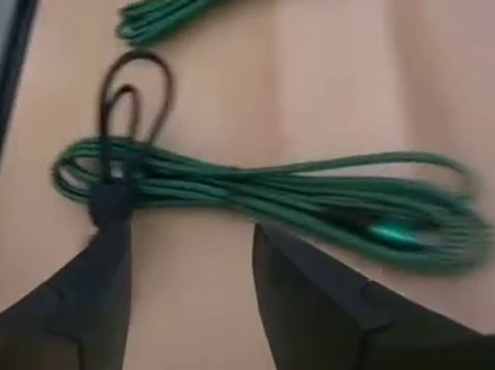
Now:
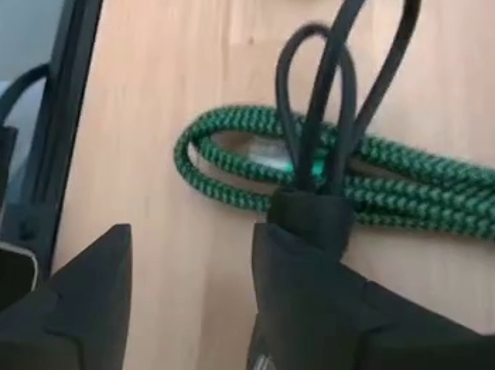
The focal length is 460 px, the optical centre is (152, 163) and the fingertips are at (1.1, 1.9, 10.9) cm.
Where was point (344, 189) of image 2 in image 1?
[141, 186]
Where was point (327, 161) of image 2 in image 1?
[123, 167]
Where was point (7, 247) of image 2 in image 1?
out of view
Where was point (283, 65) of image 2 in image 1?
[105, 107]
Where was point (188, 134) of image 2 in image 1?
[59, 160]
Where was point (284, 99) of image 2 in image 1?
[103, 130]
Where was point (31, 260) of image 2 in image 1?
out of view
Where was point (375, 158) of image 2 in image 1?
[161, 165]
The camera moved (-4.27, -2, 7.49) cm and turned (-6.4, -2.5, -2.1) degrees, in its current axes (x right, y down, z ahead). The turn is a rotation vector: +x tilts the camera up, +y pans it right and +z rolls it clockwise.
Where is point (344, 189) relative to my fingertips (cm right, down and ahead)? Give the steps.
Same point in image 1: (141, 186)
Lens distortion: small
Corrected for the turn = (141, 186) rotated by (6.4, 2.5, 2.1) degrees = (161, 135)
Shift in x = 161 − 344 = -183 px
Pixels from centre = 161 − 152 = 9 px
Depth = (focal length × move right − pixels from centre × move ahead) / shift = (460 × (-4.27) − 9 × 7.49) / (-183) = (-1964.2 − 67.41) / (-183) = -2031.61 / (-183) = 11.1 cm
Right of the camera = (x − centre x) × depth / focal length = (344 − 152) × 11.1 / 460 = 4.6 cm
Down from the camera = (y − centre y) × depth / focal length = (189 − 163) × 11.1 / 460 = 0.6 cm
From the fingertips = (right, down, depth) − fingertips = (4.6, 0.6, 11.1) − (1.1, 1.9, 10.9) = (3.5, -1.3, 0.2) cm
Between the fingers? maybe
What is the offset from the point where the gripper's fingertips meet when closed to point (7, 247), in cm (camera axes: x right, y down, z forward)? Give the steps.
Same point in image 1: out of view, so can't triangulate
Estimated depth ≈ 13.5 cm
Right of the camera = (x − centre x) × depth / focal length = (7 − 152) × 13.5 / 460 = -4.3 cm
Down from the camera = (y − centre y) × depth / focal length = (247 − 163) × 13.5 / 460 = 2.5 cm
From the fingertips = (right, down, depth) − fingertips = (-4.3, 2.5, 13.5) − (1.1, 1.9, 10.9) = (-5.4, 0.6, 2.6) cm
Between the fingers? no
